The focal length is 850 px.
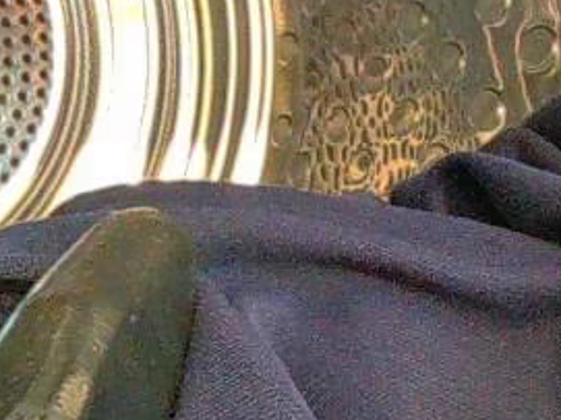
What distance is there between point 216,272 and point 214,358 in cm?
2.3

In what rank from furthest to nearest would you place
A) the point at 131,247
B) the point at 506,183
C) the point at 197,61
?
the point at 197,61 > the point at 506,183 > the point at 131,247

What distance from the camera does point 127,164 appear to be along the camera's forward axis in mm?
626

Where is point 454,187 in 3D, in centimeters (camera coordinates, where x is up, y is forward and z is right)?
(0.4, 12.9, 2.7)

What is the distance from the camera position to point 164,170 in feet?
2.048

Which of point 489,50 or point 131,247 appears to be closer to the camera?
point 131,247

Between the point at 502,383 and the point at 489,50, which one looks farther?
the point at 489,50

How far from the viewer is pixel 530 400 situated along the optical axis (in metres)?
0.096

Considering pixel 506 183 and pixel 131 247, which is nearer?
pixel 131 247

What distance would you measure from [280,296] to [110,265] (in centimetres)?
3.2

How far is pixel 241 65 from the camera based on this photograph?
1.964ft

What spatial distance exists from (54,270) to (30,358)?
17 mm

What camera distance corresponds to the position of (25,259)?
4.38 inches

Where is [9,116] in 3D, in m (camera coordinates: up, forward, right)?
(0.065, 0.604, -0.186)

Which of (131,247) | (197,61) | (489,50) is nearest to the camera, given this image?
(131,247)

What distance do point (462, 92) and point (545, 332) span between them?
359 mm

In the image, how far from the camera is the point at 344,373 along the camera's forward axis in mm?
99

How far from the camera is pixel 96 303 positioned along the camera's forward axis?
0.077 metres

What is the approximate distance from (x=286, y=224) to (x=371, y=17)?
404 mm

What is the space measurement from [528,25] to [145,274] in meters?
0.350

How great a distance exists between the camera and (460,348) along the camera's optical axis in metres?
0.103

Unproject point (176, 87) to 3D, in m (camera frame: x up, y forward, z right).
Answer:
(0.088, 0.617, -0.073)

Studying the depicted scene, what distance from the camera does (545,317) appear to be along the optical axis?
0.344 feet
